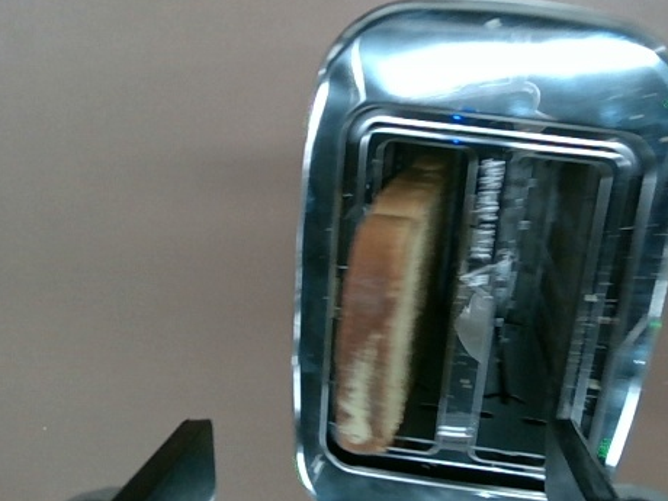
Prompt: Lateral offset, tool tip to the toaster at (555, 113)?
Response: 62 mm right

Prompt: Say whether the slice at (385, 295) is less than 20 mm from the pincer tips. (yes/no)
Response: No

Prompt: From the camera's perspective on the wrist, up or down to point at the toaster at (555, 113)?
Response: Up

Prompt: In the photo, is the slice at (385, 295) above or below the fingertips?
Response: Above

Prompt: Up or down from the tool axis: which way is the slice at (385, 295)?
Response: Up

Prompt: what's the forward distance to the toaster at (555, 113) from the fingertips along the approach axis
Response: 55 mm

